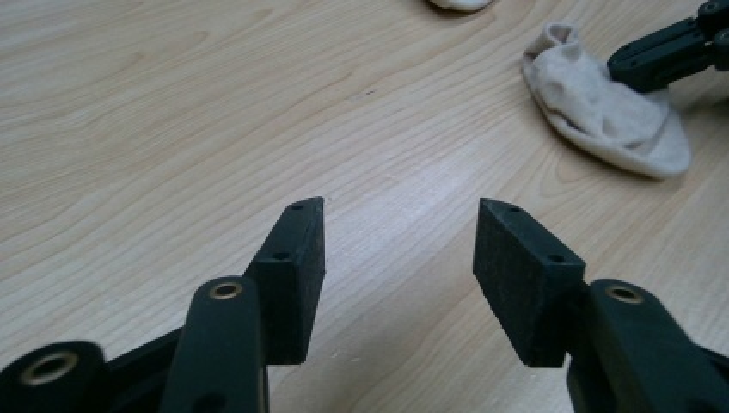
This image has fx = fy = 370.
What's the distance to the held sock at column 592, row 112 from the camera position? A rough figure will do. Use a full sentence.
In camera coordinates, the held sock at column 592, row 112 has a depth of 19 centimeters.

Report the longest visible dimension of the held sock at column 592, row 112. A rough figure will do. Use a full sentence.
Judging from the image, the held sock at column 592, row 112 is about 11 centimeters long.

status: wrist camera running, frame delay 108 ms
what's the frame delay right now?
108 ms

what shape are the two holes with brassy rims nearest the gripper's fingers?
they're round.

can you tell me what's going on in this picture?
an open black gripper is over a light wood-grain surface, while another black gripper at the upper right touches a crumpled pale cloth item that looks like a sock.

